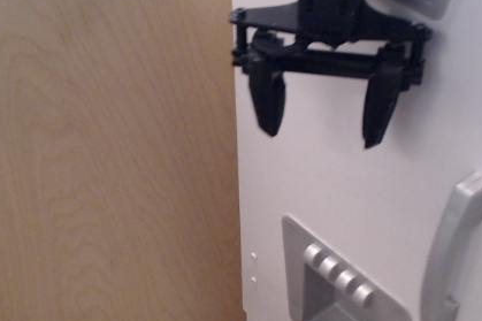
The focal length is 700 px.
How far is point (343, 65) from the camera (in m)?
0.364
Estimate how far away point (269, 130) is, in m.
0.395
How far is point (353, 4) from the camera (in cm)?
33.4
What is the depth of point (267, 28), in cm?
35.5
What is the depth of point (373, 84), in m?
0.357
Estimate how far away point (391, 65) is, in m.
0.352
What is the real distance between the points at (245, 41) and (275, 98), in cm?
3.4
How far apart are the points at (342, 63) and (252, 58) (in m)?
0.047
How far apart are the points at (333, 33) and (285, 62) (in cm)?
3.4
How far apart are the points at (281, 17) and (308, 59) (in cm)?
2.5
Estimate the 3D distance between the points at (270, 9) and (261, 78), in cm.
3.6
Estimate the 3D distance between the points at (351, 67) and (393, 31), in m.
0.028
